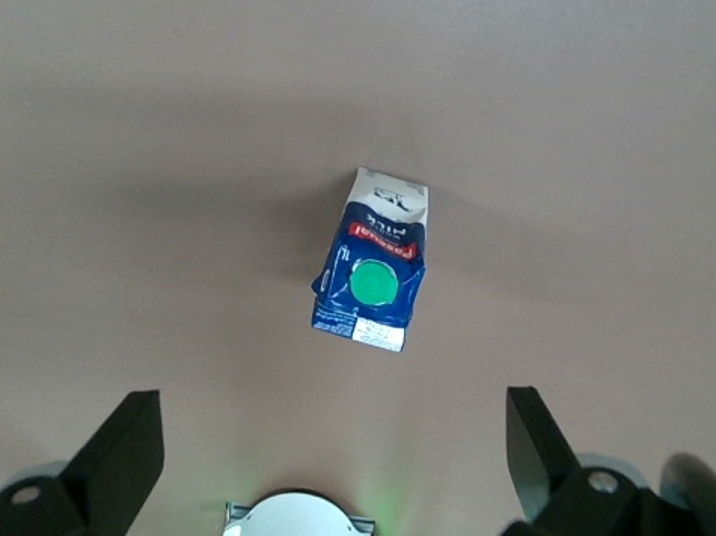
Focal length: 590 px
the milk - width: 3 in
